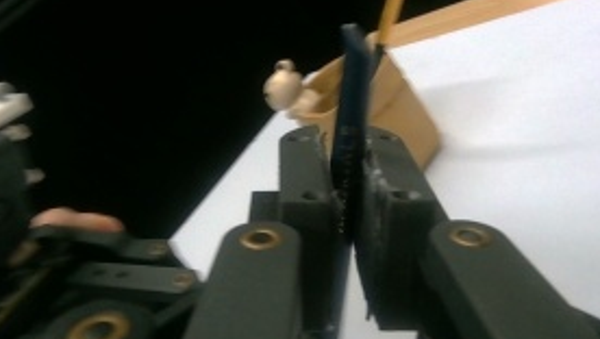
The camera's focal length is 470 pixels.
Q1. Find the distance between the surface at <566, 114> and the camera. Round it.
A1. Maybe 10 in.

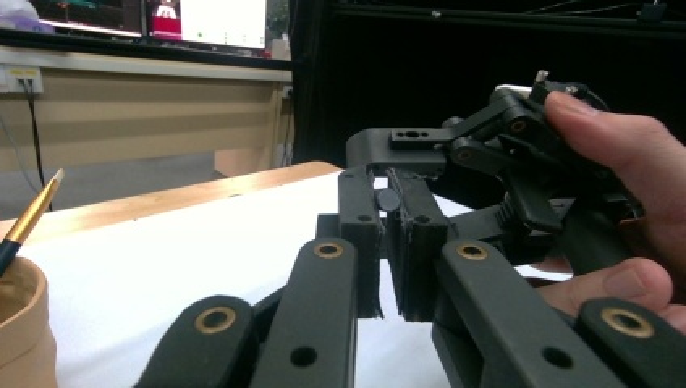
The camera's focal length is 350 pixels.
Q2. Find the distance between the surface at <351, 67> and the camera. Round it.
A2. Maybe 56 in.

